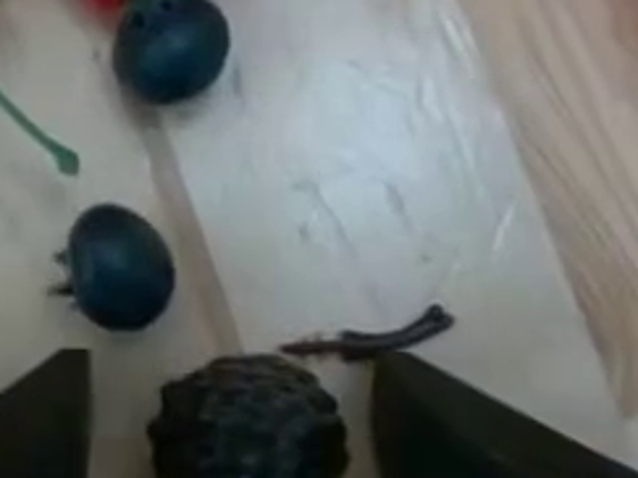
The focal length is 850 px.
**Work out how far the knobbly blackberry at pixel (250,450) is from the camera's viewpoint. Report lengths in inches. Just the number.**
3.8

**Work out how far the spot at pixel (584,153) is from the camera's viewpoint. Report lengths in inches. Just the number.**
4.9

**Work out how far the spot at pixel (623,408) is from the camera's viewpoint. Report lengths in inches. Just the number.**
4.8

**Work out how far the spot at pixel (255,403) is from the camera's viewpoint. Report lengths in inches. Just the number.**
3.9

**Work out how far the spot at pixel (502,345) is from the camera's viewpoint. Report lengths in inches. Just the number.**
4.7

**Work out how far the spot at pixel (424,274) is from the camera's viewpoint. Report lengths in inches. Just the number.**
4.6

